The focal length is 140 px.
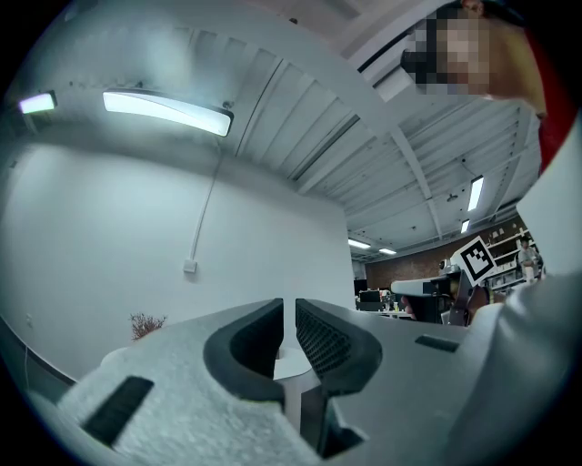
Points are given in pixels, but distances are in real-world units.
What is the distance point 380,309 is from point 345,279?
221.0 cm

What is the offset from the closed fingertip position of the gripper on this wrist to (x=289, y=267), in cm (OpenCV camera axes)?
(-2.8, 31.1, 125.3)

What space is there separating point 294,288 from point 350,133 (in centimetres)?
168.6

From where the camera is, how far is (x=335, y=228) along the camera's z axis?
6.548 feet

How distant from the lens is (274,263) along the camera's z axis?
50.53 inches

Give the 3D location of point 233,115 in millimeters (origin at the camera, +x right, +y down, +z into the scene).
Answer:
(-412, -823, 749)

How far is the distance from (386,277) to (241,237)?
597.7 centimetres

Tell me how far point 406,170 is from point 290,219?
1783mm

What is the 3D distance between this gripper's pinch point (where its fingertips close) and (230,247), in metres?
1.136

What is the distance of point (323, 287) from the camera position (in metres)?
1.513

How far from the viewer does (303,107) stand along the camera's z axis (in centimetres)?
95.7

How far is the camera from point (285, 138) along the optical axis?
4.152 feet

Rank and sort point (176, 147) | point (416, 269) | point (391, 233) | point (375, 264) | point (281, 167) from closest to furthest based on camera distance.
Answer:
point (176, 147), point (281, 167), point (391, 233), point (416, 269), point (375, 264)

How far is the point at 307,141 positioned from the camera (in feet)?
4.239

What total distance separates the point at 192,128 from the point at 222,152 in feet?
1.389

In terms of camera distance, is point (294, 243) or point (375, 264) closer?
point (294, 243)

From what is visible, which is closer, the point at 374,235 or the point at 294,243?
the point at 294,243

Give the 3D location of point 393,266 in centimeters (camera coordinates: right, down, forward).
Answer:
(417.0, 142.9, 476.2)

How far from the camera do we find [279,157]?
4.885 feet

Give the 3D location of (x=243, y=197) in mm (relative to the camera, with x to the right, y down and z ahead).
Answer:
(-492, -342, 1327)

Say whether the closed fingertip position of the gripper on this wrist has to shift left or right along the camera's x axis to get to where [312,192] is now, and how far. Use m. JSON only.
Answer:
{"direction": "right", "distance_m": 0.304}

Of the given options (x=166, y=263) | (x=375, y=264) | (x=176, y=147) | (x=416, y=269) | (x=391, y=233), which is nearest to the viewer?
(x=166, y=263)

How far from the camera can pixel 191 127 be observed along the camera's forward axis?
39.91 inches

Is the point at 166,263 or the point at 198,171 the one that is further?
the point at 198,171

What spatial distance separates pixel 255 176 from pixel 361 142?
46.39 inches

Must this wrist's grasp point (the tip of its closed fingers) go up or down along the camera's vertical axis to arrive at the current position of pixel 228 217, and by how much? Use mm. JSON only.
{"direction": "up", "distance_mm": 177}

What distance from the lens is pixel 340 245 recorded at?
1.947 meters
